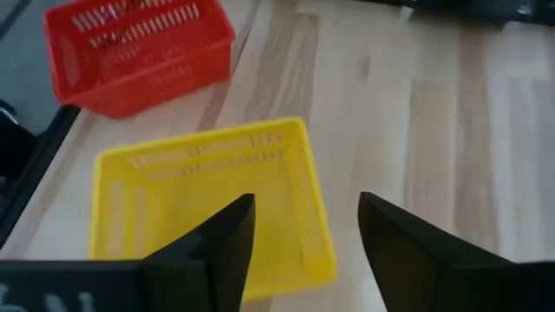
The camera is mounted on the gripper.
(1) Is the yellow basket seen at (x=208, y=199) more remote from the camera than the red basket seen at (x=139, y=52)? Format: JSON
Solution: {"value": false}
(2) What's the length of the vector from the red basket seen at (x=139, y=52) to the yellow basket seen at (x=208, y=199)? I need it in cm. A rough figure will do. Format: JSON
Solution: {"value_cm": 19}
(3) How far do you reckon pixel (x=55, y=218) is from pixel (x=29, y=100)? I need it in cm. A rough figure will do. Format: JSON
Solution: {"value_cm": 13}
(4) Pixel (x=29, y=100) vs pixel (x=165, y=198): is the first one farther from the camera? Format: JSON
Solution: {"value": true}
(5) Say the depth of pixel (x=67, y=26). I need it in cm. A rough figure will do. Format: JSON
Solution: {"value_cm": 26}
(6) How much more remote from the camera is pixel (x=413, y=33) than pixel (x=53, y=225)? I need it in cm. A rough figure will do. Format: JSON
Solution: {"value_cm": 6}
